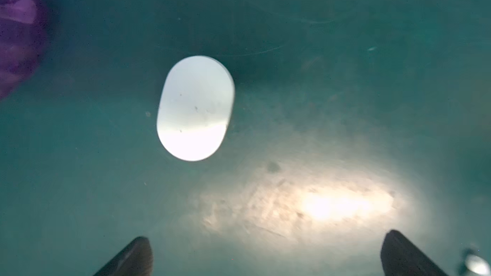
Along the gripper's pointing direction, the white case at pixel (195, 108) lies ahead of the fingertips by 6.4 cm.
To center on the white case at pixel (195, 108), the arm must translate left.
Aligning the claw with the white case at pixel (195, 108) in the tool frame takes 4.0 cm left and 2.3 cm up.
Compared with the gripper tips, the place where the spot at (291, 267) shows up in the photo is lower.
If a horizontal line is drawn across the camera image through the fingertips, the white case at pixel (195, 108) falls above it.
